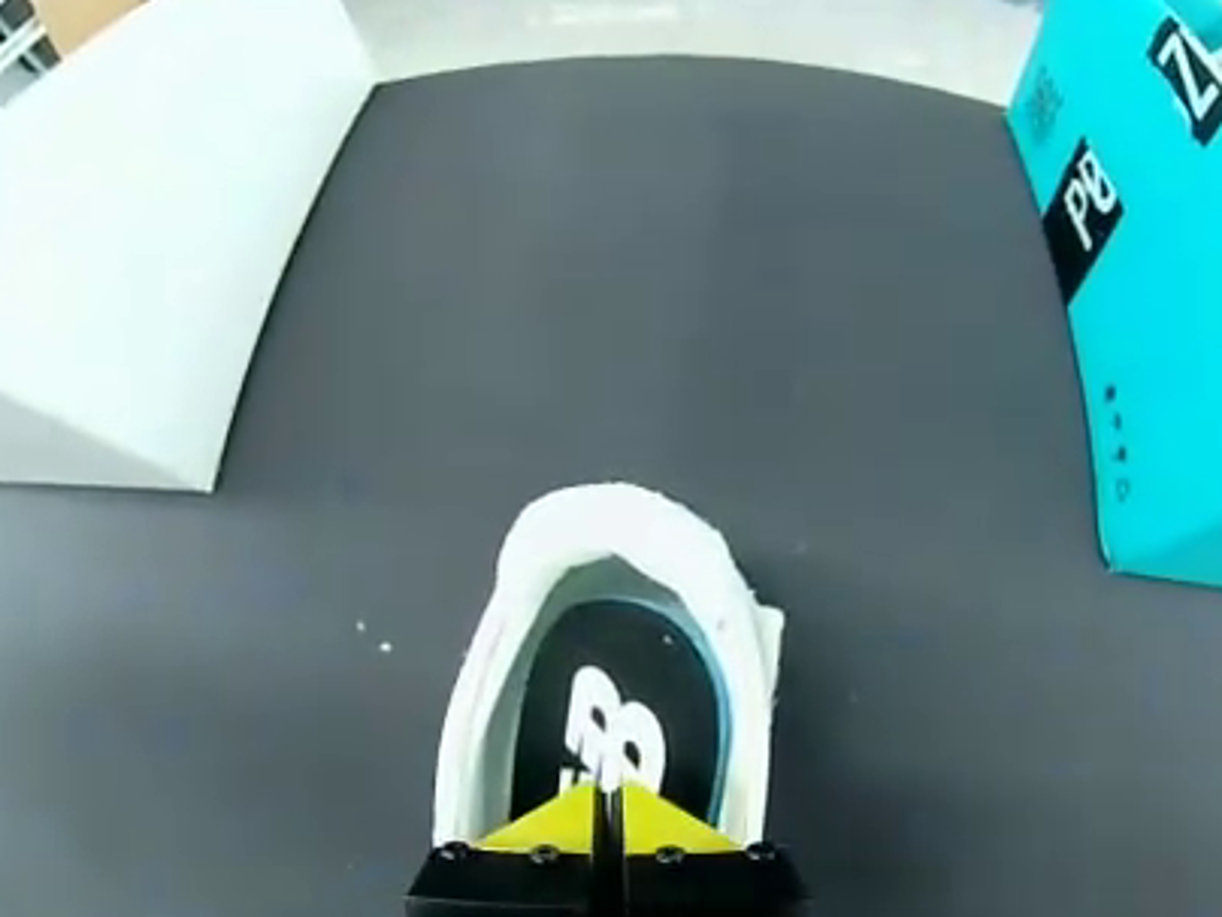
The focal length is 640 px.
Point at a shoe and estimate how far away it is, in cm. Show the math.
Location: (624, 646)
Opposite edges: (468, 658), (772, 685)
Size in pixels = sqrt((772 - 468)**2 + (685 - 658)**2) = 305 px
True size ~ 7.0 cm
Distance from the camera = focal length * true size / size in pixels = 640 * 7.0 / 305 = 14.7 cm
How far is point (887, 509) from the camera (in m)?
0.23
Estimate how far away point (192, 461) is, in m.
0.25
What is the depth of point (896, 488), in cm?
23.0
